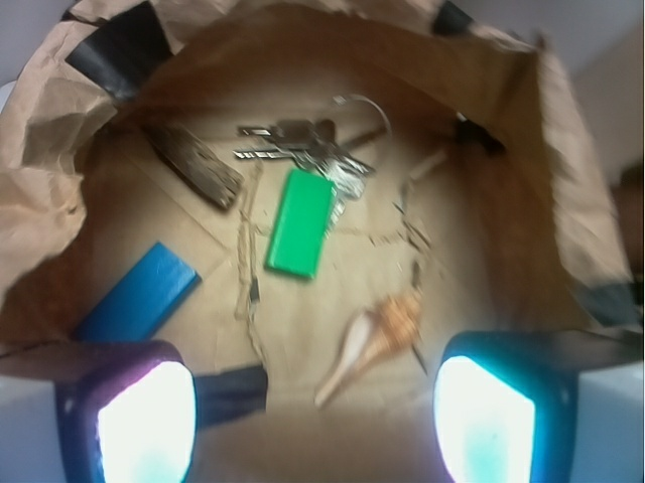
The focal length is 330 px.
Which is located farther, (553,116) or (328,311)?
(328,311)

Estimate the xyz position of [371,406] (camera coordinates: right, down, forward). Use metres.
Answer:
(0.039, 0.096, 0.196)

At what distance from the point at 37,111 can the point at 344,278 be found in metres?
0.171

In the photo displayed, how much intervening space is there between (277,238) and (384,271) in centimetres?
7.4

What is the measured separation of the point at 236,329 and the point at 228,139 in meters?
0.121

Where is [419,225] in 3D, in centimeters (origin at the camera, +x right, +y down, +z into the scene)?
(7.7, -1.4, 22.6)

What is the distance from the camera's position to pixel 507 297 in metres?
0.215

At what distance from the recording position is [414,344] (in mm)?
208

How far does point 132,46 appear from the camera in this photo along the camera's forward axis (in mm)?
119

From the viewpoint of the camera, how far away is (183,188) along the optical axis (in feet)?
0.672

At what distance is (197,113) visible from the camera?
0.699 ft

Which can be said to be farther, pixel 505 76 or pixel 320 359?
pixel 320 359

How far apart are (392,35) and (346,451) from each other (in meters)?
0.233

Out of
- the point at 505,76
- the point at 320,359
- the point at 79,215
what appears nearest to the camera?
the point at 79,215

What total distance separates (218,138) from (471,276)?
193 millimetres

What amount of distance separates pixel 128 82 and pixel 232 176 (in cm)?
8.5

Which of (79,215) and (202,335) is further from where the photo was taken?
(202,335)

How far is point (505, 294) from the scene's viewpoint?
21.6 cm

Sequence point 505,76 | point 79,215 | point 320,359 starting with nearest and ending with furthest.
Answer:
point 79,215 < point 505,76 < point 320,359

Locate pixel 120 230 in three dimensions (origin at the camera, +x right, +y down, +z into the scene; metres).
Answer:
(-0.111, -0.009, 0.194)

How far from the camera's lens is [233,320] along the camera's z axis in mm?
195

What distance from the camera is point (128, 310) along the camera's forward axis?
175 mm

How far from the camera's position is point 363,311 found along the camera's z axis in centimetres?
20.6
